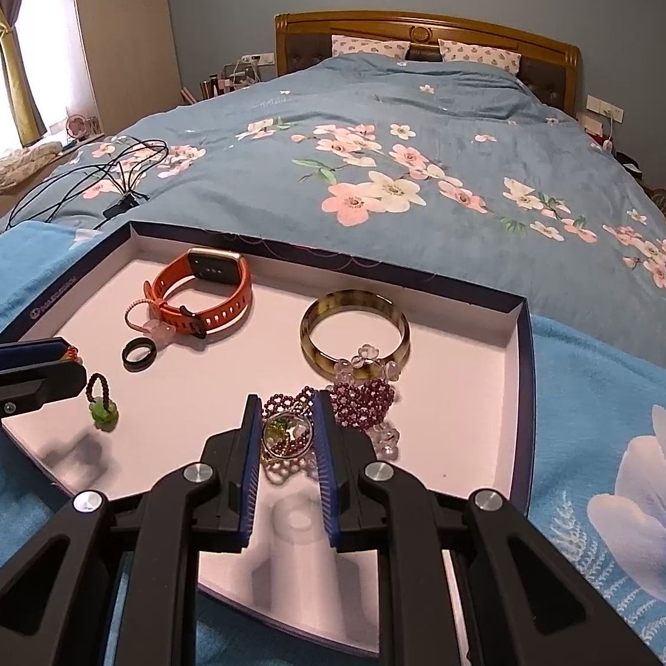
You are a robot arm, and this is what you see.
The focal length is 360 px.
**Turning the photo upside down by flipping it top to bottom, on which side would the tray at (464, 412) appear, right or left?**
right

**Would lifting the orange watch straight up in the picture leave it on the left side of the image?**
yes

